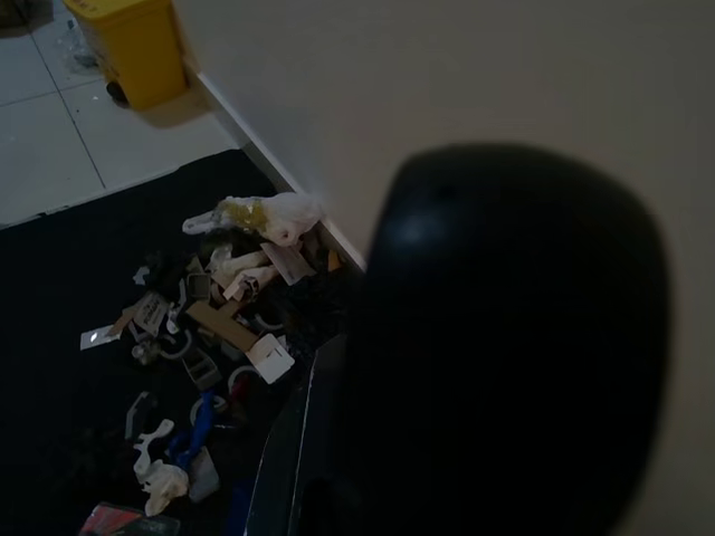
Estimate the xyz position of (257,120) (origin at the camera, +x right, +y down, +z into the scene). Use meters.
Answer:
(-0.251, -0.352, 1.125)

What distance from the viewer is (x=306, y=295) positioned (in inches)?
34.63

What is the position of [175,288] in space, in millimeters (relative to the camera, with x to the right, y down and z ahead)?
(-379, 55, 939)

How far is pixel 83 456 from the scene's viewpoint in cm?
73.6

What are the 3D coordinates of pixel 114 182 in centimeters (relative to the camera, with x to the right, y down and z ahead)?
(-65.1, -21.1, 120.6)

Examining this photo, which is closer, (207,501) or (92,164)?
(207,501)

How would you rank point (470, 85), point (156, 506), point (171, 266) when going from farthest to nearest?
point (171, 266) → point (156, 506) → point (470, 85)

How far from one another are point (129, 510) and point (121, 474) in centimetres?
5.7

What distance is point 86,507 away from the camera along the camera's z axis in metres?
0.73

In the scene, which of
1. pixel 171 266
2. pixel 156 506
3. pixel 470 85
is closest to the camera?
pixel 470 85

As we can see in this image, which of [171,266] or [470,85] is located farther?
[171,266]

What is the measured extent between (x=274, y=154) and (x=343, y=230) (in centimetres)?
31.3

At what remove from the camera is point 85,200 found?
116.2 cm

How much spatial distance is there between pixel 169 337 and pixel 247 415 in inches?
9.10

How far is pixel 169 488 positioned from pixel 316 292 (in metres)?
0.40

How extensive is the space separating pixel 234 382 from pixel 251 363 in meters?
0.05

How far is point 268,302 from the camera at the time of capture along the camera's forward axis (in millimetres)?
904

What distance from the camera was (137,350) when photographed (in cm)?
86.3

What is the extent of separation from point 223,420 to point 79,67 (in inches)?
55.96

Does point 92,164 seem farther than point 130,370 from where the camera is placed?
Yes

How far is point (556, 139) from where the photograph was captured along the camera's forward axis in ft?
1.42

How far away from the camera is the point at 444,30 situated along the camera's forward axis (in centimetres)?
48.6

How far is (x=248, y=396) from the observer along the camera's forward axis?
0.83 meters
